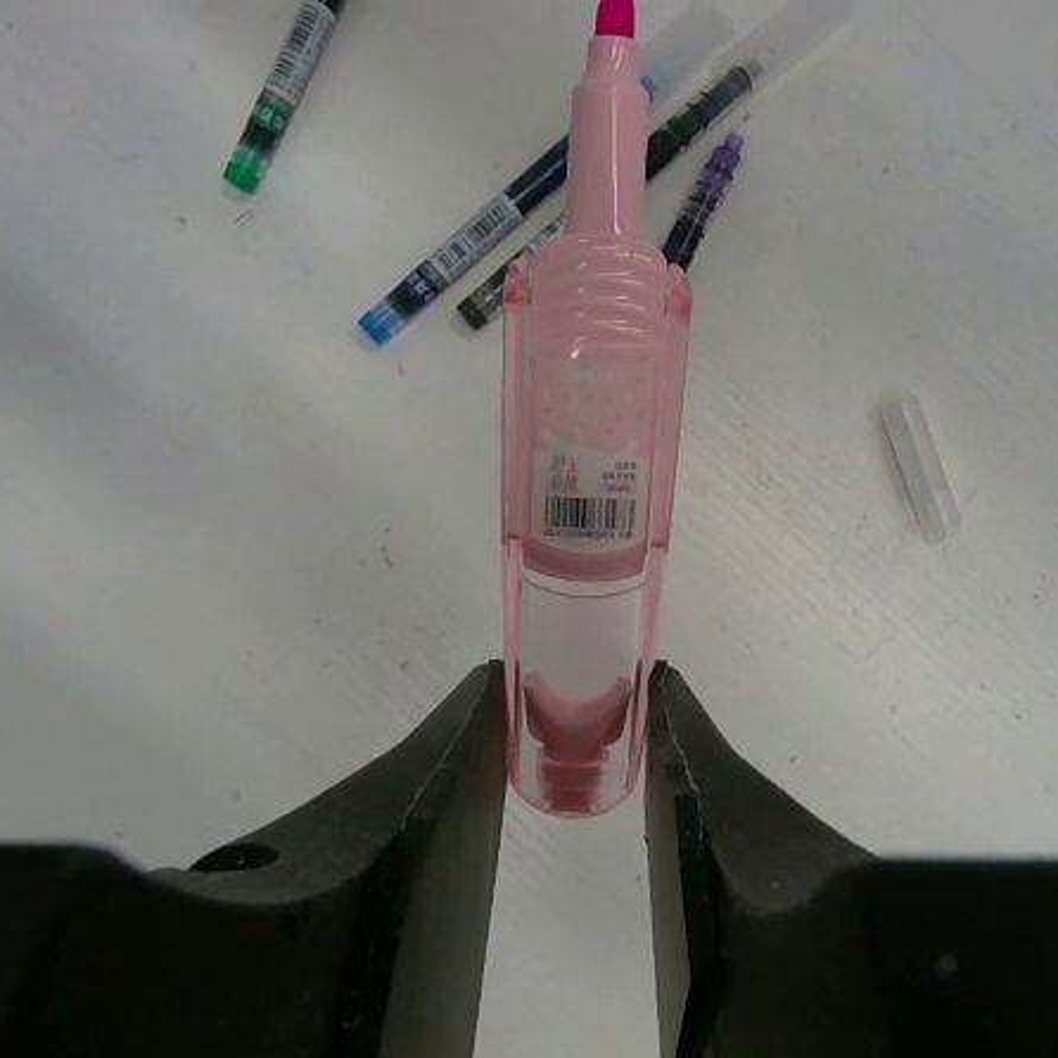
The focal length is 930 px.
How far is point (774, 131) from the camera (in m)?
0.279
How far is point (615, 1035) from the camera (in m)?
0.284
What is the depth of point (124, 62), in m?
0.280
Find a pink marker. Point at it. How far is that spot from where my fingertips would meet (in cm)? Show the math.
Where the fingertips would meet: at (577, 686), depth: about 14.9 cm
Pink marker: at (598, 309), depth: about 12.7 cm
Ahead = object depth - fingertip depth = 12.7 - 14.9 = -2.2 cm
Right of the fingertips: about 0.4 cm
Down from the fingertips: about -5.4 cm
Straight-line distance = sqrt(ahead^2 + right^2 + down^2) = sqrt((-2.2)^2 + 0.4^2 + (-5.4)^2) = 5.8 cm
